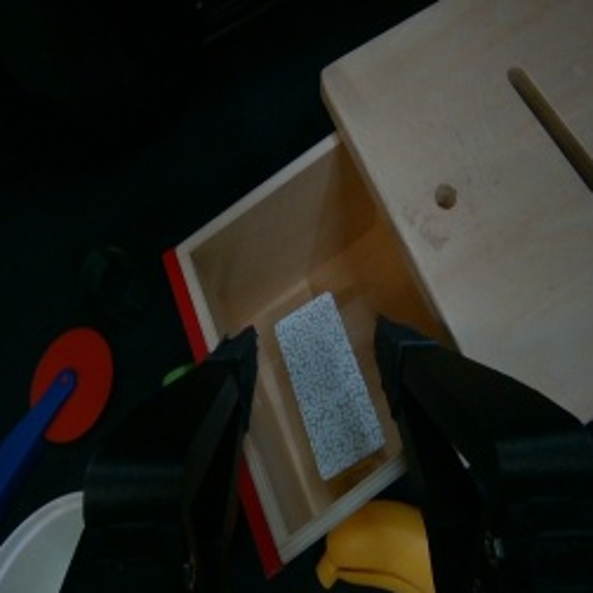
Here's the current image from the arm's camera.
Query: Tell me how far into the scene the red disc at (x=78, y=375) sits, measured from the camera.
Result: I'd estimate 25.3 centimeters.
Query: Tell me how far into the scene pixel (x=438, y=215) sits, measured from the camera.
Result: I'd estimate 14.9 centimeters.
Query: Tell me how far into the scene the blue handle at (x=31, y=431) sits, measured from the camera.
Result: I'd estimate 23.8 centimeters.
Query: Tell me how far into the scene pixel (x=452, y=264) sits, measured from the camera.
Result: I'd estimate 14.2 centimeters.
